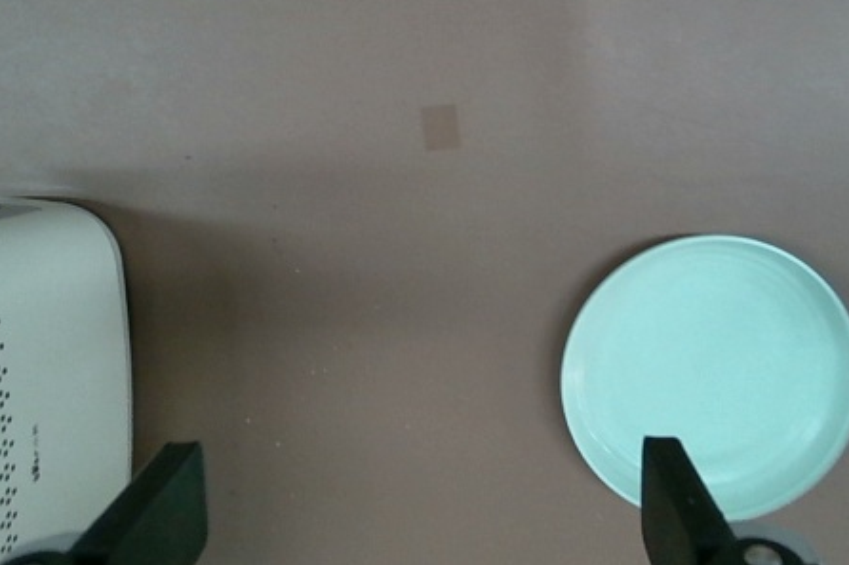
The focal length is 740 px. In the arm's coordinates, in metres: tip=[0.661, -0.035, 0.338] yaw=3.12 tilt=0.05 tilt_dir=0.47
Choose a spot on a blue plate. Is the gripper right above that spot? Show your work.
Blue plate: at (710, 341)
Where the gripper would land: (480, 213)
Offset right in the picture ≈ 0.156 m
Offset up in the picture ≈ -0.089 m
Picture right, in the arm's axes = (cos(yaw), sin(yaw)) = (cos(3.12), sin(3.12)) = (-1.000, 0.022)
Picture up, in the arm's axes = (-sin(yaw), cos(yaw)) = (-0.022, -1.000)
Move = offset right · picture right + offset up · picture up = 0.156 · (-1.000, 0.022) + (-0.089) · (-0.022, -1.000) = (-0.154, 0.092) m
Target = tip + move = (0.661, -0.035) + (-0.154, 0.092) = (0.507, 0.057) m
Length of the move = √((-0.154)² + 0.092²) = 0.179 m
Lined up (within 0.02 m)? 0.179 ≥ 0.02, so no
